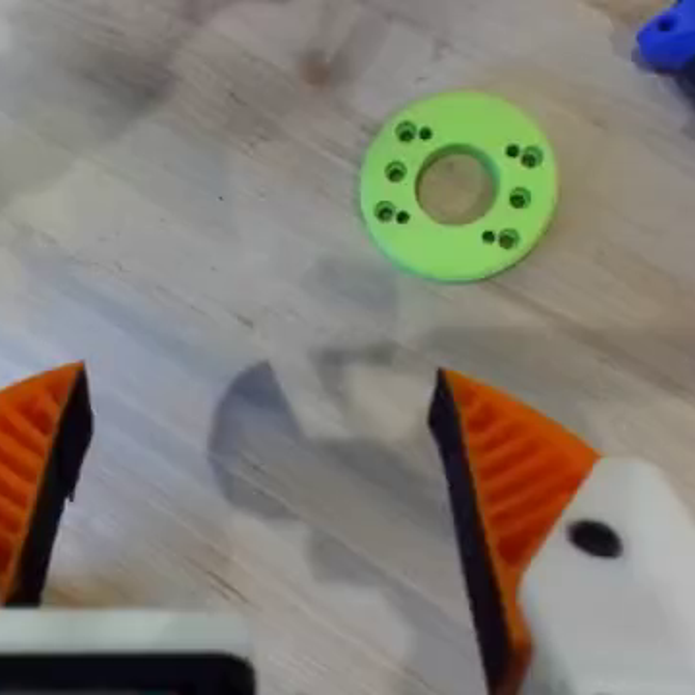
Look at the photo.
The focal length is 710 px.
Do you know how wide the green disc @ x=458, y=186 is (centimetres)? Approximately 8.9 cm.
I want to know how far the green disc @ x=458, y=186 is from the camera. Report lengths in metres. Around 0.345 m.
